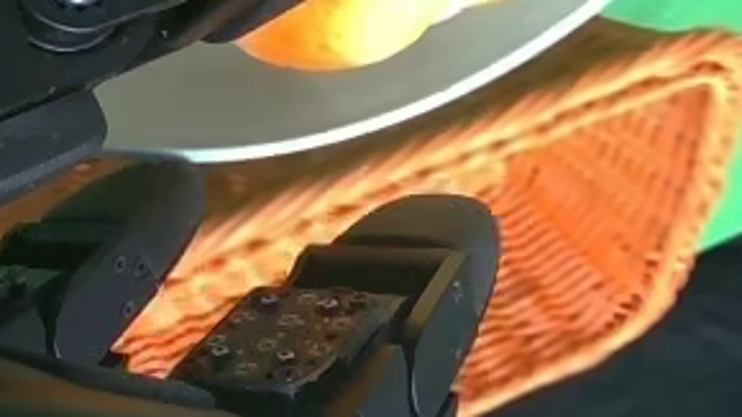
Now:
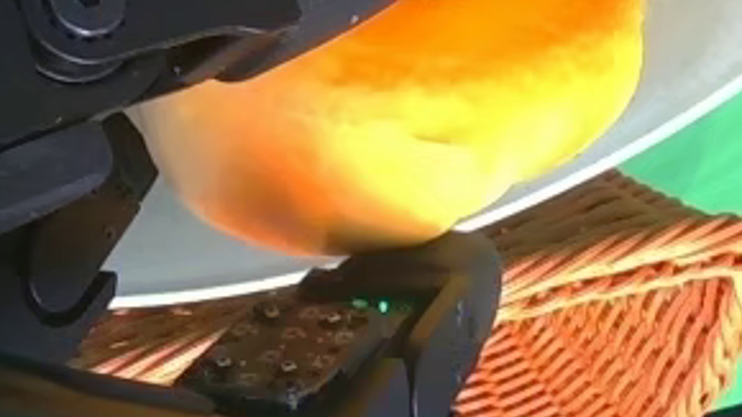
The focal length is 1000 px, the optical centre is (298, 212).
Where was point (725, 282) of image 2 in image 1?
[705, 91]
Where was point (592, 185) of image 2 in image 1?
[580, 30]
